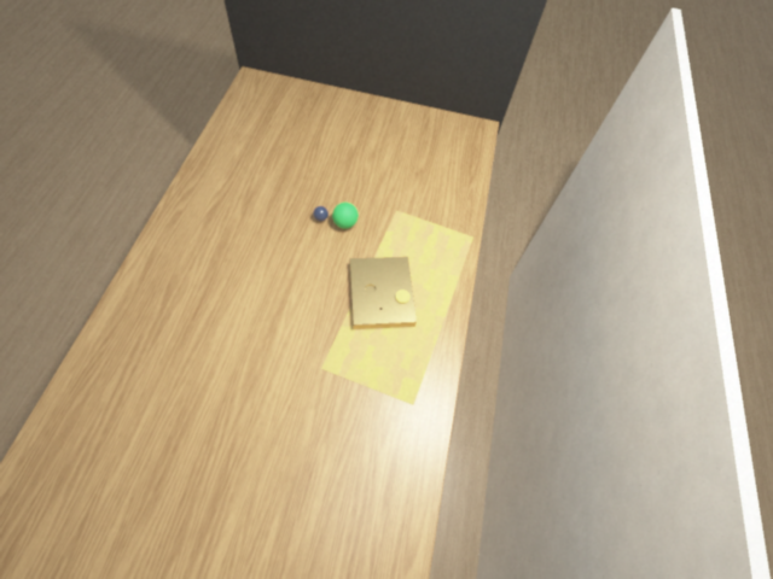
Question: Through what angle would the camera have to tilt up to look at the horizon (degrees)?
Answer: 61

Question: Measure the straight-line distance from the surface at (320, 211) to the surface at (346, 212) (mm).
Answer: 72

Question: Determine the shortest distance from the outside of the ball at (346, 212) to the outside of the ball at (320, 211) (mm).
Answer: 13

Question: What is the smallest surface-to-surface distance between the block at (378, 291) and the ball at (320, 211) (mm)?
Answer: 138

